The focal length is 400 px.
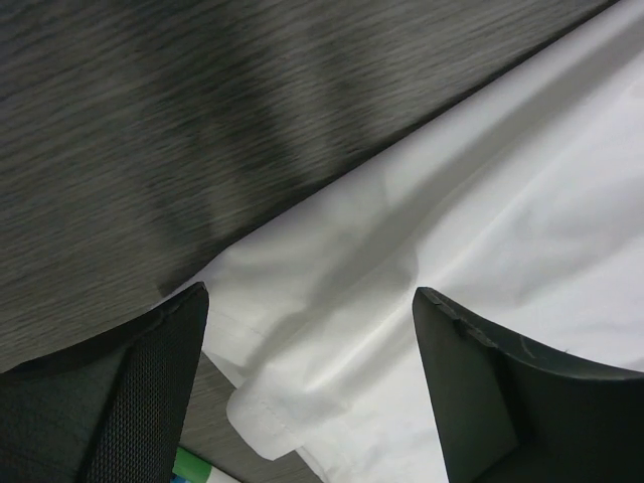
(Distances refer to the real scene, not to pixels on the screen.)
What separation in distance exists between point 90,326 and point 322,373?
10.6 cm

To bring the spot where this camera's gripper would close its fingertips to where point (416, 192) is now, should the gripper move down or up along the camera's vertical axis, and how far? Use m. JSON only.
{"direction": "up", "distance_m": 0.039}

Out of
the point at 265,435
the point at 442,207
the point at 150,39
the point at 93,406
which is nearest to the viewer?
the point at 93,406

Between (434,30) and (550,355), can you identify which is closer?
(550,355)

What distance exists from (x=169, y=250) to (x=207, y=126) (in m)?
0.054

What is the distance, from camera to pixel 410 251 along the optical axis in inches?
6.82

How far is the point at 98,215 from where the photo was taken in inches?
5.78

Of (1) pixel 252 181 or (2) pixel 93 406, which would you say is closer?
(2) pixel 93 406

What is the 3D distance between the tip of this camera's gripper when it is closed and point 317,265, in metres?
0.024

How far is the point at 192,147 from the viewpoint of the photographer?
0.454 ft

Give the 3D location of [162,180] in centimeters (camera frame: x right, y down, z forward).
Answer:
(-5.8, -2.3, 14.3)

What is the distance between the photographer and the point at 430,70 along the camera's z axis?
13.5 centimetres

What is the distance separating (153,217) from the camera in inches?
5.92

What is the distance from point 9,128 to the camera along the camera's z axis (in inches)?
5.01

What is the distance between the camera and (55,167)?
0.136 m

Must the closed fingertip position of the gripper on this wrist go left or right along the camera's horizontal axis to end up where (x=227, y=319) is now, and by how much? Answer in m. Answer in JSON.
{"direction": "left", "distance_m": 0.039}

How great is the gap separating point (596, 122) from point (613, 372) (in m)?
0.124

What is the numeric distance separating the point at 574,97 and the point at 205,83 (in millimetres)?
133

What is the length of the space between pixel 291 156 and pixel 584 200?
0.423 ft

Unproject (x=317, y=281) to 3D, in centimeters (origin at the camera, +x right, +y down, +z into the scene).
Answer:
(-0.2, 1.7, 17.6)

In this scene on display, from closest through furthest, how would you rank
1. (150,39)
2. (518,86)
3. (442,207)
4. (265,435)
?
(150,39)
(518,86)
(442,207)
(265,435)

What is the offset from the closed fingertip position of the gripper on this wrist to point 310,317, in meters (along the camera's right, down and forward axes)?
(-0.003, 0.016, 0.036)

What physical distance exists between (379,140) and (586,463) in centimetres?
11.3

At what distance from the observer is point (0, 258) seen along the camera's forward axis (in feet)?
0.495

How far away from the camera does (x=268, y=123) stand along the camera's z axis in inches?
5.40

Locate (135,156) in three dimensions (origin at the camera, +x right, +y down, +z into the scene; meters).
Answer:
(-0.066, -0.031, 0.137)
